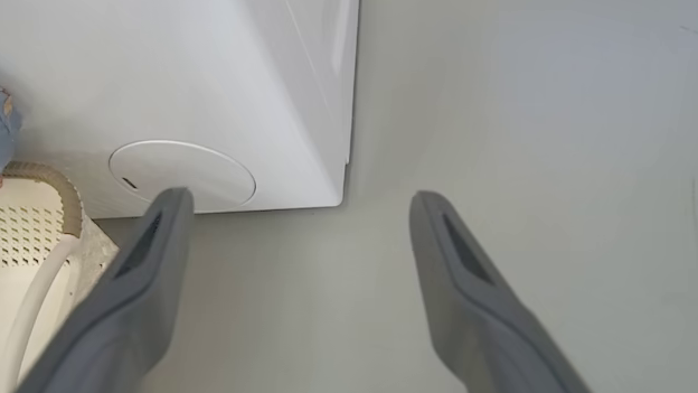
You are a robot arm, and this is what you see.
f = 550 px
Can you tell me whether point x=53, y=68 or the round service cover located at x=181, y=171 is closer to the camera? Point x=53, y=68 is the nearer one.
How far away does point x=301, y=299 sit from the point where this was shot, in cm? Close to 41.9 cm.
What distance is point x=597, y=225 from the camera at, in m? It's roughly 0.394 m from the lens.
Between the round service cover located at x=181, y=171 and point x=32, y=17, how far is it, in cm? Somewhere around 15.6 cm.
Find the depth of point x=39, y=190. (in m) About 0.367 m.
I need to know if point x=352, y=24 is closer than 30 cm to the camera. No.
